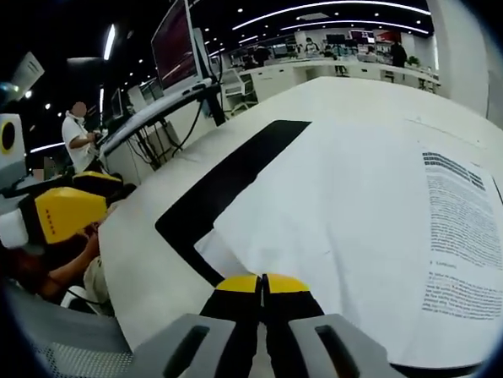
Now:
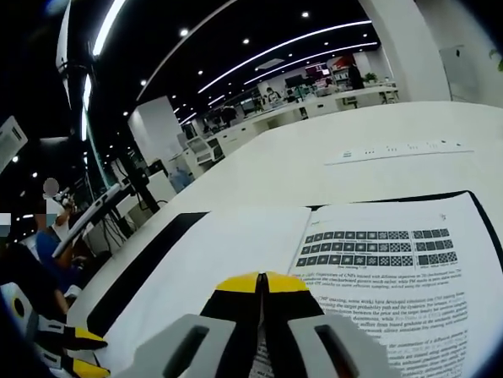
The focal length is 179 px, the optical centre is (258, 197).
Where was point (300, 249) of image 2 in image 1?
[422, 158]
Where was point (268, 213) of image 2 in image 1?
[387, 134]
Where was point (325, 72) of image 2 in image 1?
[370, 40]
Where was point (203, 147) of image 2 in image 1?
[234, 80]
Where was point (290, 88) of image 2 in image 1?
[329, 44]
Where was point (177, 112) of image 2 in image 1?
[207, 44]
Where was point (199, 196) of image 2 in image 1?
[290, 108]
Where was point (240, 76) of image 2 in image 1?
[279, 21]
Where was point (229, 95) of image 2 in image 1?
[262, 36]
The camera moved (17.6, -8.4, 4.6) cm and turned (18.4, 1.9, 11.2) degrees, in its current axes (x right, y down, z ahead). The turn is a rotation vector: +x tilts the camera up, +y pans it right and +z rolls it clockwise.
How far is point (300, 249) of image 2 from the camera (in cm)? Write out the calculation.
Same point in image 1: (422, 158)
Lens distortion: too large to triangulate
Depth ≈ 14.0 cm
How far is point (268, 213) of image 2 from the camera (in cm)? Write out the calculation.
Same point in image 1: (387, 134)
Lens distortion: too large to triangulate
Depth ≈ 21.3 cm
